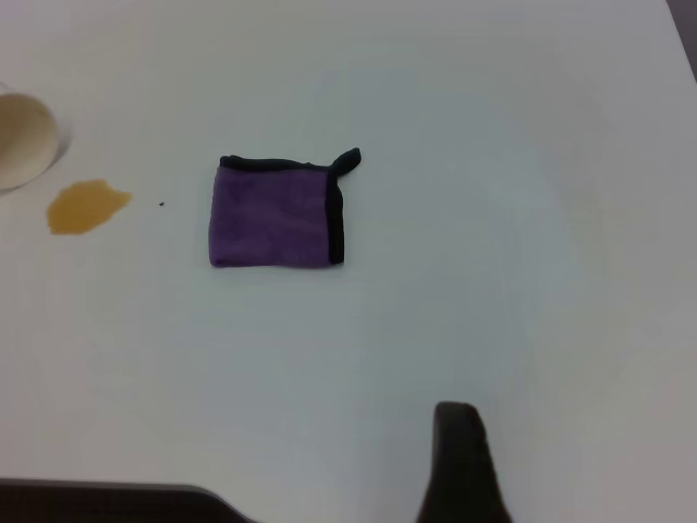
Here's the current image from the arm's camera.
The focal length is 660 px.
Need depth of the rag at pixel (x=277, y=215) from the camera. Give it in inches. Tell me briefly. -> The rag at pixel (x=277, y=215) is at a depth of 22.4in.
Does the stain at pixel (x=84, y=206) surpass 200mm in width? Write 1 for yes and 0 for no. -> 0
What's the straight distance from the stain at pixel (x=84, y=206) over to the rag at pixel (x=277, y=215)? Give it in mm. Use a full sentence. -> Measured point to point, the stain at pixel (x=84, y=206) and the rag at pixel (x=277, y=215) are 173mm apart.
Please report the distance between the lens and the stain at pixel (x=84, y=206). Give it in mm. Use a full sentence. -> Measured from the camera, the stain at pixel (x=84, y=206) is 589mm away.
